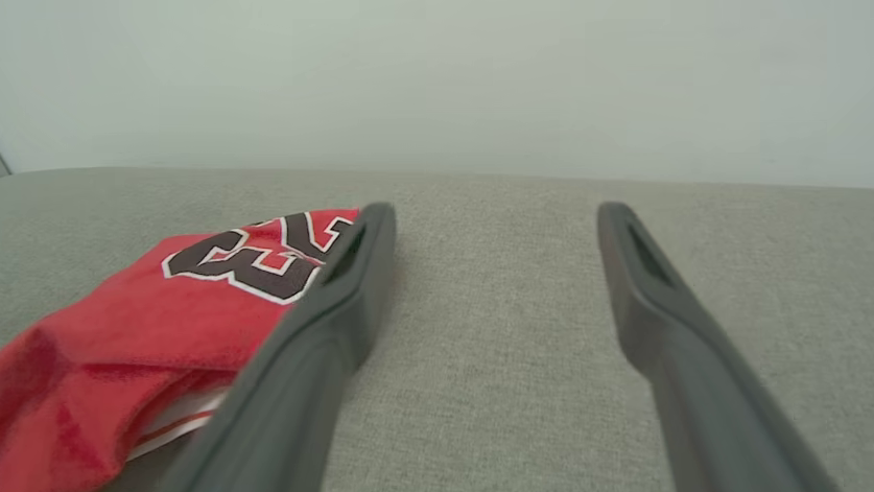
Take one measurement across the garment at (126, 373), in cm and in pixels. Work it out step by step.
Physical size ≈ 7.4 cm
Opposite edges: (75, 303), (174, 439)
Size in the image = √((174 - 75)² + (439 - 303)²) = 168 px
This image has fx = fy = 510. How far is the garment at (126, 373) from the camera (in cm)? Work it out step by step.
Depth = focal length · physical size / size in the image = 510 · 7.4 / 168 = 22.5 cm
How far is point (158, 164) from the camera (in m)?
0.778
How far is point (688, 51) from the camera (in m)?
0.544
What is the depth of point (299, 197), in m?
0.452
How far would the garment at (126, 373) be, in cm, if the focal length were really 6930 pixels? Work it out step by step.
Depth = focal length · physical size / size in the image = 6930 · 7.4 / 168 = 305.2 cm
